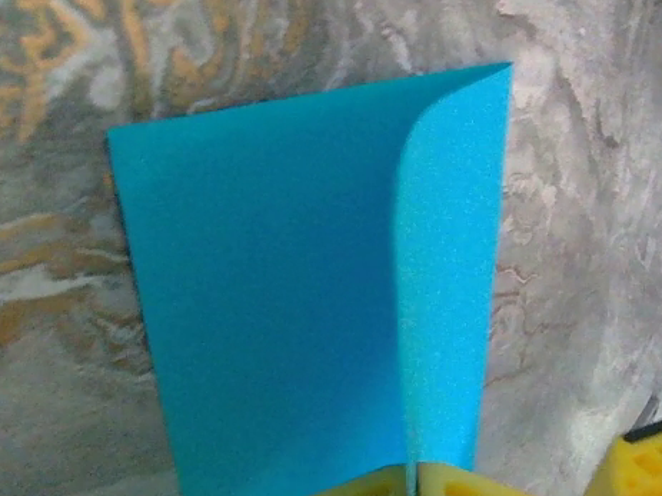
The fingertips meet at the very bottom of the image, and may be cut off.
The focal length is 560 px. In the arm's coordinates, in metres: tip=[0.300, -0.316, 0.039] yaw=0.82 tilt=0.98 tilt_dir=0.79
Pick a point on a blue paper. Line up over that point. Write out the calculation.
Blue paper: at (312, 232)
Where the gripper would land: (325, 447)
Error right in the image ≈ 0.001 m
Error up in the image ≈ 0.042 m
Image right, in the arm's axes = (cos(yaw), sin(yaw)) = (cos(0.82), sin(0.82)) = (0.682, 0.731)
Image up, in the arm's axes = (-sin(yaw), cos(yaw)) = (-0.731, 0.682)
Move = error right · image right + error up · image up = 0.001 · (0.682, 0.731) + 0.042 · (-0.731, 0.682) = (-0.030, 0.029) m
New position = tip + move = (0.300, -0.316) + (-0.030, 0.029) = (0.270, -0.287) m
Distance to move = √((-0.030)² + 0.029²) = 0.042 m
Lined up before the move (within 0.02 m)? 0.042 ≥ 0.02, so no
